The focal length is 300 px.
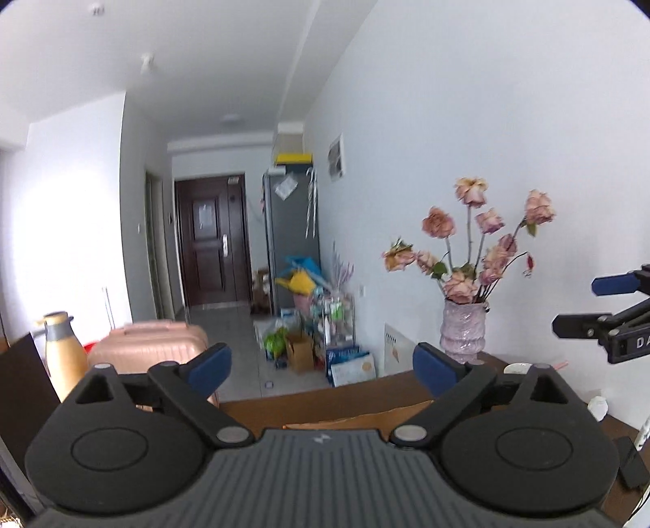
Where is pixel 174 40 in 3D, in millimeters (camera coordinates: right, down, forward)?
(-1086, -1688, 1530)

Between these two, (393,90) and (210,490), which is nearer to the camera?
(210,490)

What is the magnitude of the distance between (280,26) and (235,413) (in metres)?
2.274

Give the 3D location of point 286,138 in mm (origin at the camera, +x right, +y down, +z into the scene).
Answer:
(-479, -1707, 3627)

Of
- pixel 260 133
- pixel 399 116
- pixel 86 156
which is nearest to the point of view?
pixel 399 116

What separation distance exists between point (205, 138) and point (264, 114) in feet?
4.036

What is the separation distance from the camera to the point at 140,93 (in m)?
2.214

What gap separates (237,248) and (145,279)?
1.902 metres

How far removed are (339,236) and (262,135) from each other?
8.741 feet

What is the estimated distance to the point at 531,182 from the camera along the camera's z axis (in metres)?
0.677

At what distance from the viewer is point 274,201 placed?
10.157ft

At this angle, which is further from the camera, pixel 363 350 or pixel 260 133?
pixel 260 133

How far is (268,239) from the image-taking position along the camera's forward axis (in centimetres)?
317.7

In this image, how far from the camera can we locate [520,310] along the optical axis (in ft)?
2.546

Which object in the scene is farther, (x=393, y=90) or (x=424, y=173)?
(x=393, y=90)

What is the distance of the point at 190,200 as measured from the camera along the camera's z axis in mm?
4426

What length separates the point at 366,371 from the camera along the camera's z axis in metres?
1.922

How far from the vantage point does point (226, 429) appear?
61 mm

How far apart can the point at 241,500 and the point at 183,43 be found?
2557mm

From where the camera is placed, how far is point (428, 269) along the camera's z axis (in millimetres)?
778

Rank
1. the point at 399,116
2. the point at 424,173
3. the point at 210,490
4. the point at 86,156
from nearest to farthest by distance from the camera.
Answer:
the point at 210,490 < the point at 424,173 < the point at 399,116 < the point at 86,156

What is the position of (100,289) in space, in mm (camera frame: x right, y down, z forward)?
(-2080, 172, 2278)

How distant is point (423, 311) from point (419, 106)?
95.0 centimetres
